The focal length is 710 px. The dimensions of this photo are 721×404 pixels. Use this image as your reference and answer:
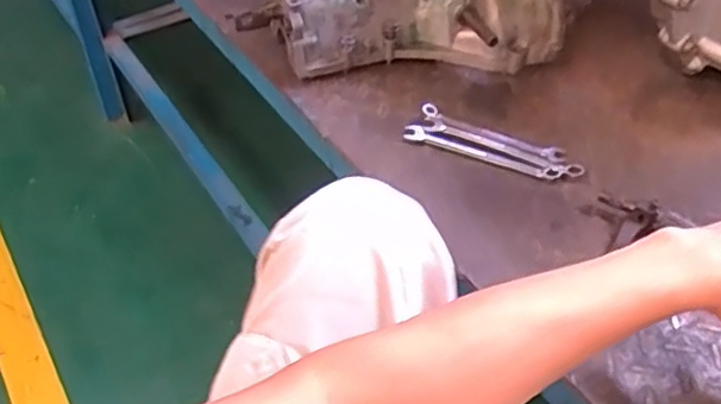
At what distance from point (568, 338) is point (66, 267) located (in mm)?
1318

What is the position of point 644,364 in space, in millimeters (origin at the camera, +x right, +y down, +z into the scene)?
(217, 124, 547)

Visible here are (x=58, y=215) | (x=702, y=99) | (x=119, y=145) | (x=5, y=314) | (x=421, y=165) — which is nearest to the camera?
(x=421, y=165)

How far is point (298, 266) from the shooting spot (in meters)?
0.495

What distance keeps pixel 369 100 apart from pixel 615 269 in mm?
417

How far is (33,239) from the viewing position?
1574mm

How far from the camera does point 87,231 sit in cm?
153.9

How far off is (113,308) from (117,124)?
22.89 inches

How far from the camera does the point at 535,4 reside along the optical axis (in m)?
0.779

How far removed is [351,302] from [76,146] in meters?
1.550

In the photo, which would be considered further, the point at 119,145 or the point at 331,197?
the point at 119,145

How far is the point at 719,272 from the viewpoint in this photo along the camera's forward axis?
1.384 ft

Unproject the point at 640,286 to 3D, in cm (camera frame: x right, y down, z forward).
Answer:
(16.1, 4.9, 41.1)

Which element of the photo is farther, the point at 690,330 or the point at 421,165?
the point at 421,165

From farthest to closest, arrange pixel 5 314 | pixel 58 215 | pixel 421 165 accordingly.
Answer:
pixel 58 215, pixel 5 314, pixel 421 165

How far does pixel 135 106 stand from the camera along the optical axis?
1.767m

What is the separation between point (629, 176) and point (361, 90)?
295mm

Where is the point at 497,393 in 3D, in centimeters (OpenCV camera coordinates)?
(7.2, 10.1, 37.5)

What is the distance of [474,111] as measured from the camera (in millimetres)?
780

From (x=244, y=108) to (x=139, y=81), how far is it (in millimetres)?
307

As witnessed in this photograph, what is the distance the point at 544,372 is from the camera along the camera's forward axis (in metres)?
0.390

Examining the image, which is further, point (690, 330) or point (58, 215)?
point (58, 215)

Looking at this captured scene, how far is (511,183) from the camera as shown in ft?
2.253
